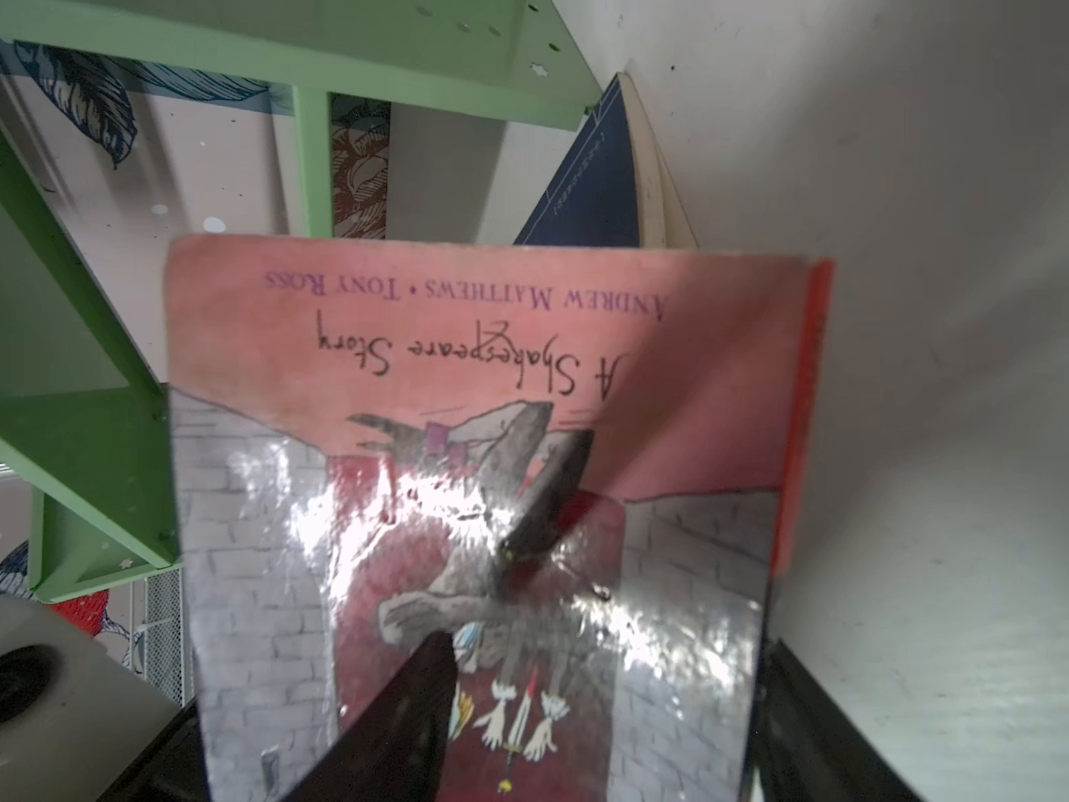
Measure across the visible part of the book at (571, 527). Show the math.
Real size ≈ 12.0 cm
Endpoints: (180, 515), (782, 534)
Size in the image = √((782 - 180)² + (534 - 515)²) = 602 px
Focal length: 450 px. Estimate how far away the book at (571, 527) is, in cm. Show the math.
Distance = focal length · real size / size in the image = 450 · 12.0 / 602 = 9.0 cm
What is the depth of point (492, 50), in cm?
19.2
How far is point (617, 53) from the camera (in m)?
0.201
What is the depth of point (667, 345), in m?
0.081
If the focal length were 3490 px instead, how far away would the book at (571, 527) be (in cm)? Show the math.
Distance = focal length · real size / size in the image = 3490 · 12.0 / 602 = 69.6 cm
